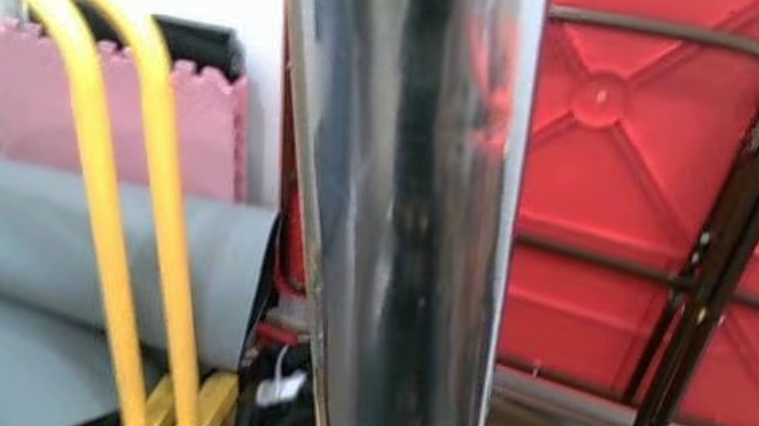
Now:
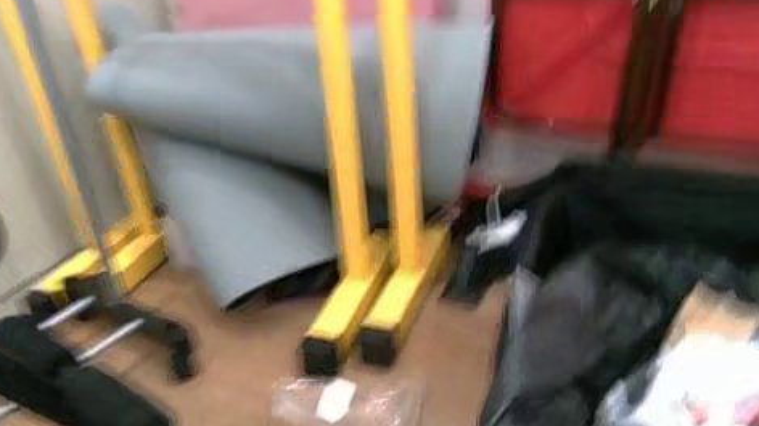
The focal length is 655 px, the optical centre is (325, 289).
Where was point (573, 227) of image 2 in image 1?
out of view
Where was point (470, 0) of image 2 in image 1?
[270, 173]
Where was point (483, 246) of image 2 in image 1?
[264, 404]
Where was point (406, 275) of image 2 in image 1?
out of view
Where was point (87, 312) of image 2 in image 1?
out of view
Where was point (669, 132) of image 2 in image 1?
hidden
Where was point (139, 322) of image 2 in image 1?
out of view
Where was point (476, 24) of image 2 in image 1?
[263, 213]
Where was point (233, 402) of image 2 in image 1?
out of view
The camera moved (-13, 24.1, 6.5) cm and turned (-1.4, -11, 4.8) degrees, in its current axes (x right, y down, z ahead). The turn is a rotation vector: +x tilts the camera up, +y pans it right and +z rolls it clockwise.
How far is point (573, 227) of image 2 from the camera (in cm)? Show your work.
Same point in image 1: out of view, so can't triangulate
Estimated depth ~ 74.2 cm
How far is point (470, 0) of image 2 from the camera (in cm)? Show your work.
Same point in image 1: (270, 173)
Lens distortion: small
Without the rotation = (270, 173) rotated by (1.4, 11, -4.8) degrees = (386, 156)
Parallax in y = 156 - 0 = 156 px
Pixels from centre = 156 - 289 = -133 px
Depth = (focal length * move down - pixels from centre * move ahead) / parallax = (655 * 24.1 - (-133) * 6.5) / 156 = (15785.5 - (-864.5)) / 156 = 16650 / 156 = 106.7 cm
